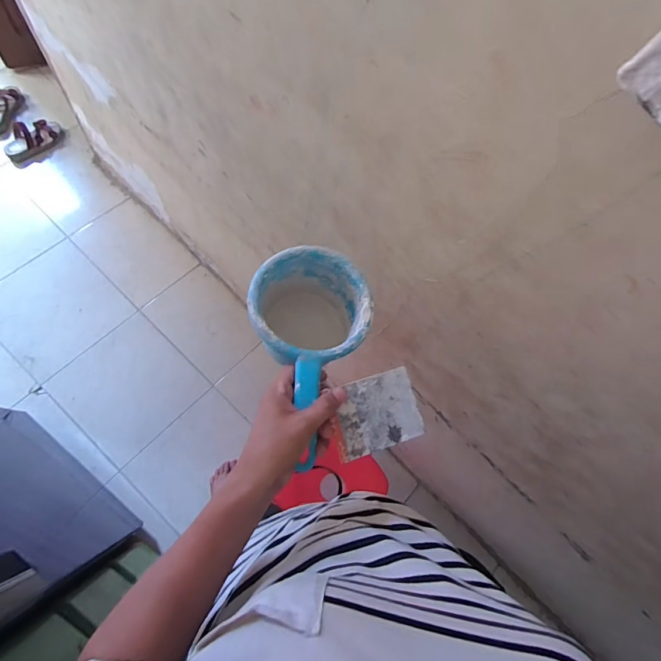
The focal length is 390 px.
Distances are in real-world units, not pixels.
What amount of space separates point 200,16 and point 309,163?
0.856 feet

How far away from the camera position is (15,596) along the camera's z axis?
60.0 cm

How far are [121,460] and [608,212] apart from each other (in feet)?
5.119

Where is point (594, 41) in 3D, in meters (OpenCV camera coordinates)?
(0.193, -0.212, 0.287)

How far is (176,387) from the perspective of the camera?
1.491 metres

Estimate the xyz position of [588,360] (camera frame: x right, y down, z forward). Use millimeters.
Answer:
(327, 38, 497)

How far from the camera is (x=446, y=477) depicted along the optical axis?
1372mm

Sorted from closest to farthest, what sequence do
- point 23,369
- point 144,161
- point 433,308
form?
point 433,308
point 144,161
point 23,369

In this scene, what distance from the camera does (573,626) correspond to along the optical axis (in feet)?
4.797

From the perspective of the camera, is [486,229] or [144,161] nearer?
[486,229]

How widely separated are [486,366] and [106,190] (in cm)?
178.2

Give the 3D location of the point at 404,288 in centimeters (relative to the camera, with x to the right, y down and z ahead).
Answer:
(12.7, -7.3, 67.4)

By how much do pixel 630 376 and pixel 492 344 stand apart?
0.608 feet

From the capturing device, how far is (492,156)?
0.400 meters

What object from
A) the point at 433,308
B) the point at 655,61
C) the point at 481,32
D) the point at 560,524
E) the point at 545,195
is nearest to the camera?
the point at 655,61

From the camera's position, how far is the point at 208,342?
5.105 ft

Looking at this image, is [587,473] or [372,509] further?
[587,473]

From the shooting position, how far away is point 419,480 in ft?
4.992

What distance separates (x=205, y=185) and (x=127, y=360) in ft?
2.763

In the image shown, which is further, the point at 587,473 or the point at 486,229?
the point at 587,473

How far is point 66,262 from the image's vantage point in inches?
60.43

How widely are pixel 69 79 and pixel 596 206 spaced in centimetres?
147.7

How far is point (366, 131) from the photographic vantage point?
493 millimetres
